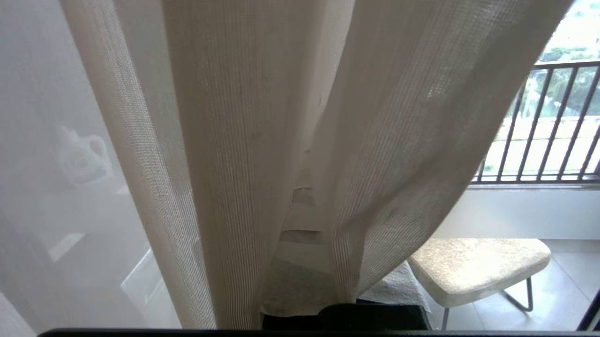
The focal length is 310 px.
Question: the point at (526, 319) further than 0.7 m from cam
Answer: Yes

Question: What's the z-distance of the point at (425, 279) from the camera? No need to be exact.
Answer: ~43 in

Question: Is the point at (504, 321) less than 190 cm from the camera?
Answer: Yes

